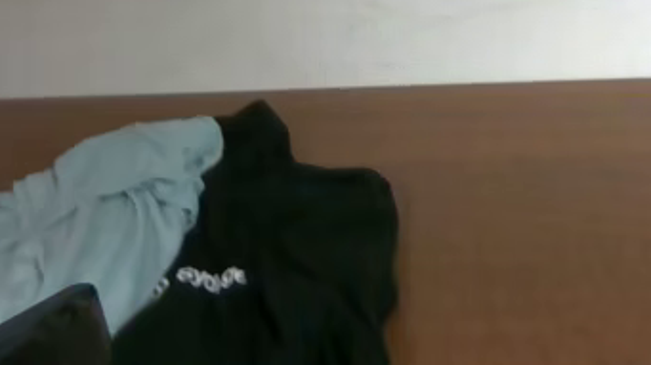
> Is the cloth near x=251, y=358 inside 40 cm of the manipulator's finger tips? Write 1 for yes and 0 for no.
1
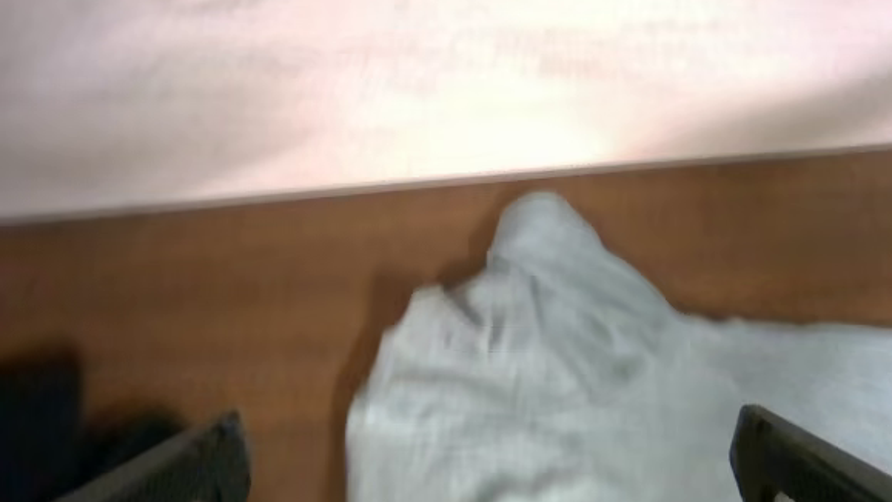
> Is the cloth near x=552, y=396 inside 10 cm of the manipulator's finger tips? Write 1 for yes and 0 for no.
0
